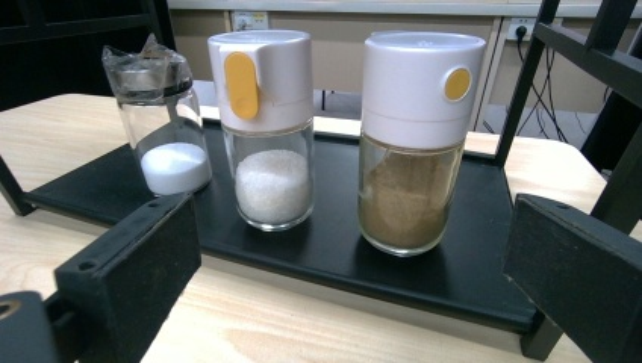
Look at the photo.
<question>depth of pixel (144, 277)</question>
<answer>Approximately 0.060 m.</answer>
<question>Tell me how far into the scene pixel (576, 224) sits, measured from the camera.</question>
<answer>I'd estimate 0.071 m.</answer>
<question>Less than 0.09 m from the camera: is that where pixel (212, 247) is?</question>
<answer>No</answer>
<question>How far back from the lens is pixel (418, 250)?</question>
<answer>The camera is 0.207 m from pixel (418, 250).</answer>
